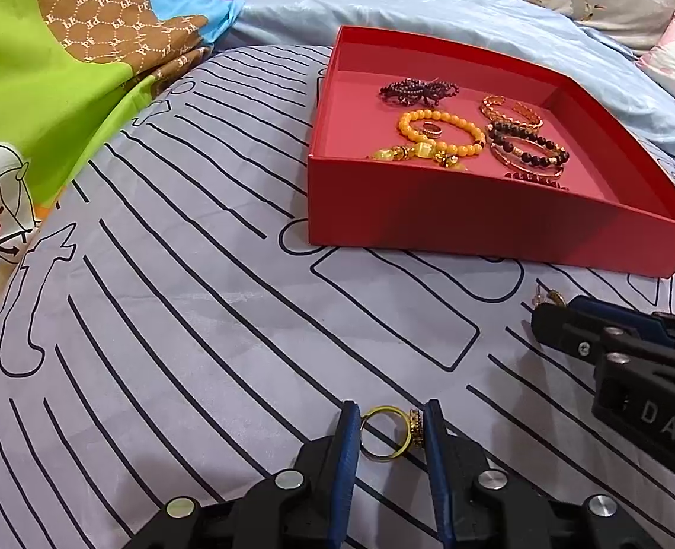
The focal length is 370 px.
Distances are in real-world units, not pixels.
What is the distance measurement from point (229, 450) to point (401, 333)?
80 millimetres

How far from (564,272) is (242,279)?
6.42 inches

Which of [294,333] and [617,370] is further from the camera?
[294,333]

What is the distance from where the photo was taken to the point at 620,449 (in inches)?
4.35

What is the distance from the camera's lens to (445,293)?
15.6cm

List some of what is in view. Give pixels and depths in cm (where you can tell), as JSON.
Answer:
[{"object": "gold metal ring", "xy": [383, 431]}, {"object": "striped grey cloth bedsheet", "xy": [182, 315], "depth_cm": 14.3}]

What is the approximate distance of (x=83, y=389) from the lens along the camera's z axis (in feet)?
0.39

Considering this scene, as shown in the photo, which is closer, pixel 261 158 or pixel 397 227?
pixel 397 227

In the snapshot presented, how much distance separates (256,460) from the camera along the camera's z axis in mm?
111

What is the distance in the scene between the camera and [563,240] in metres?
0.15

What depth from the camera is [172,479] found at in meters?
0.10

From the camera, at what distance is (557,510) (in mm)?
57

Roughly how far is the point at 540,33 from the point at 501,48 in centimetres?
27.5

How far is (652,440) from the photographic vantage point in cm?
5.6

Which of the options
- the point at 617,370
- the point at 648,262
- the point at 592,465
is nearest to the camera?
the point at 617,370

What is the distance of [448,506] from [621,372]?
0.06 meters

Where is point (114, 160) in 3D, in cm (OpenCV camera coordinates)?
(-15.8, -8.3, 21.3)

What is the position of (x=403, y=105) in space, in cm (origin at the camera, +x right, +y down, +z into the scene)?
(4.9, -13.8, 27.0)
